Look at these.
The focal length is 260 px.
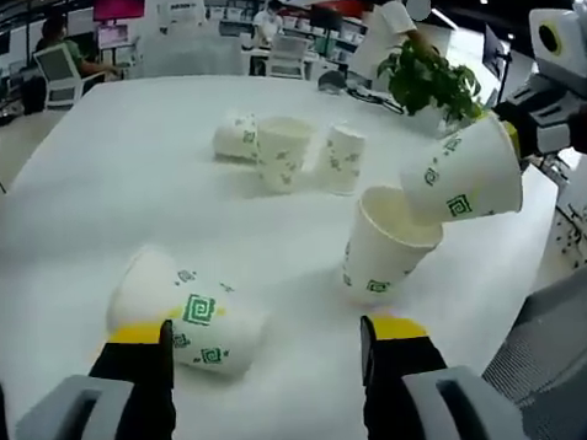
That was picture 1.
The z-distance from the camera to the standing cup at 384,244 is 17.0 cm.
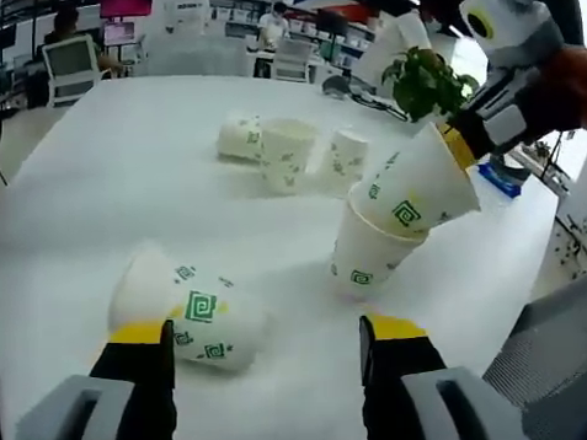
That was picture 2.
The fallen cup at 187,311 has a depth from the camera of 12.1 cm.
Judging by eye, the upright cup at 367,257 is 19.1 cm from the camera.
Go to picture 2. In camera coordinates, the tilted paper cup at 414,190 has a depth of 15.5 cm.
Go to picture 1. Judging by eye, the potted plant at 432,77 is 63.4 cm from the camera.
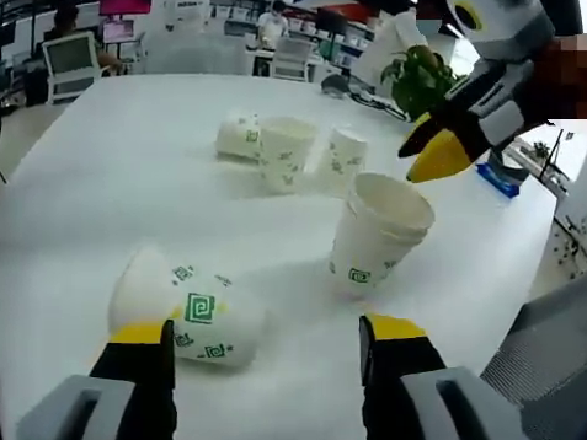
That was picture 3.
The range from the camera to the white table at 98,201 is 24.3 cm.
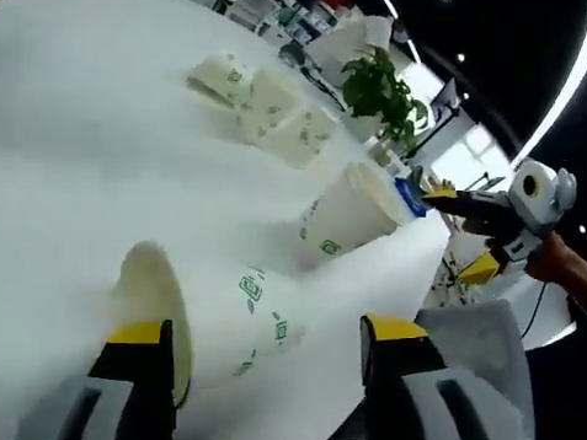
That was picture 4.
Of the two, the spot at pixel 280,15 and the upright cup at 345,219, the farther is the spot at pixel 280,15.
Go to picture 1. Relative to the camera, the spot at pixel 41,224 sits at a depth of 19.7 cm.
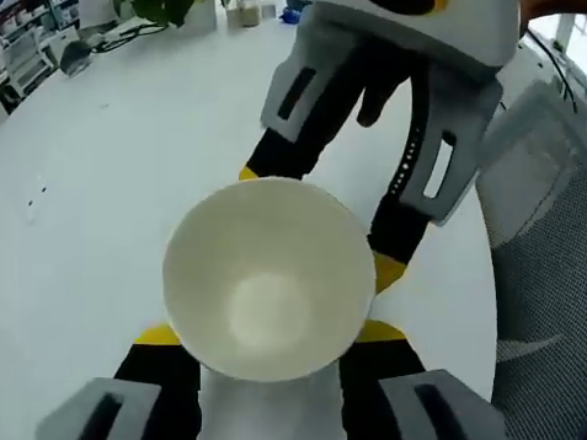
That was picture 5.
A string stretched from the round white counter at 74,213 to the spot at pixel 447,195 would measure 36.1 cm.
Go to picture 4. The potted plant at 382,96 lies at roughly 76.7 cm from the camera.
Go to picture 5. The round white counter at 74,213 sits 23.8 cm from the camera.
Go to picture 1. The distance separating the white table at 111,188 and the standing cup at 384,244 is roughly 31.8 cm.
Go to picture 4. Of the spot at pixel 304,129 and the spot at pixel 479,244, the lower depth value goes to the spot at pixel 304,129.
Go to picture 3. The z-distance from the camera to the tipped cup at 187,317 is 11.9 cm.
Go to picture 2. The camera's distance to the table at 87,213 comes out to 22.5 cm.
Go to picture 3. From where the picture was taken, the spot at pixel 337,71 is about 305.4 cm away.
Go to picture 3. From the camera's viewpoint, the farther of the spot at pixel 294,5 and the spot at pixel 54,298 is the spot at pixel 294,5.
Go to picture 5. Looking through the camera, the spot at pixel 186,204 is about 25.0 cm away.
